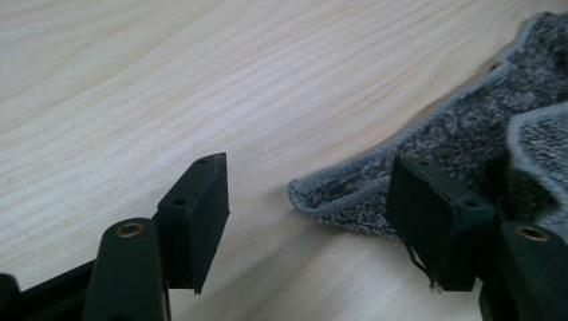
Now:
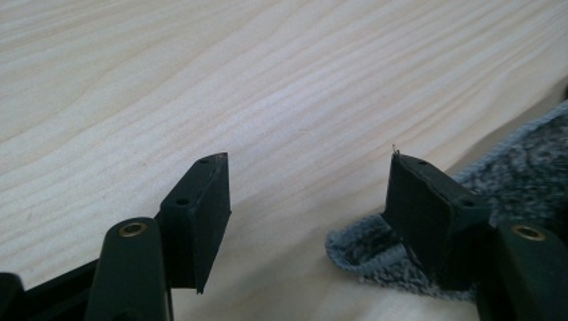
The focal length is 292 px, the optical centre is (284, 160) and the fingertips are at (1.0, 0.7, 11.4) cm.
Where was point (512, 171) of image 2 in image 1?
[446, 133]
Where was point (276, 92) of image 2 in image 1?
[243, 69]
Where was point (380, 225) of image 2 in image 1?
[336, 177]
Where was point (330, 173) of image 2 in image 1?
[292, 137]
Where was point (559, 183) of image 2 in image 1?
[482, 141]
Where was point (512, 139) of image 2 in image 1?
[445, 105]
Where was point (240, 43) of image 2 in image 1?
[208, 25]
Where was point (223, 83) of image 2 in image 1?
[193, 60]
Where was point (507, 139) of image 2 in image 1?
[441, 106]
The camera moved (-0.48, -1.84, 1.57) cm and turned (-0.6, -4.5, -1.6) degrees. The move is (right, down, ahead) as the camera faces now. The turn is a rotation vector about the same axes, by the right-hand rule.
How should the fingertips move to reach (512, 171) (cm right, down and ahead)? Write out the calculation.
Match in image 1: (446, 133)
Lens distortion: small
With the camera's turn undone = (446, 133) rotated by (0.6, 4.5, 1.6) degrees = (478, 134)
Disparity in y = 134 - 171 = -37 px
Pixels from centre = 134 - 160 = -26 px
Depth = (focal length * move down - pixels from centre * move ahead) / disparity = (292 * (-1.84) - (-26) * 1.57) / (-37) = (-537.28 - (-40.82)) / (-37) = -496.46 / (-37) = 13.4 cm
Right of the camera = (x - centre x) * depth / focal length = (512 - 284) * 13.4 / 292 = 10.5 cm
Down from the camera = (y - centre y) * depth / focal length = (171 - 160) * 13.4 / 292 = 0.5 cm
Offset = (right, down, depth) - fingertips = (10.5, 0.5, 13.4) - (1.0, 0.7, 11.4) = (9.5, -0.2, 2.0) cm
Between the fingers? no
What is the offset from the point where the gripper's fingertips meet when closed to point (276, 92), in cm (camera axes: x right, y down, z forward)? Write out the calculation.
Match in image 1: (243, 69)
Lens distortion: small
With the camera's turn undone = (243, 69) rotated by (0.6, 4.5, 1.6) degrees = (269, 66)
Disparity in y = 66 - 92 = -26 px
Pixels from centre = 66 - 160 = -94 px
Depth = (focal length * move down - pixels from centre * move ahead) / disparity = (292 * (-1.84) - (-94) * 1.57) / (-26) = (-537.28 - (-147.58)) / (-26) = -389.7 / (-26) = 15.0 cm
Right of the camera = (x - centre x) * depth / focal length = (276 - 284) * 15.0 / 292 = -0.4 cm
Down from the camera = (y - centre y) * depth / focal length = (92 - 160) * 15.0 / 292 = -3.5 cm
Offset = (right, down, depth) - fingertips = (-0.4, -3.5, 15.0) - (1.0, 0.7, 11.4) = (-1.4, -4.2, 3.6) cm
Between the fingers? no
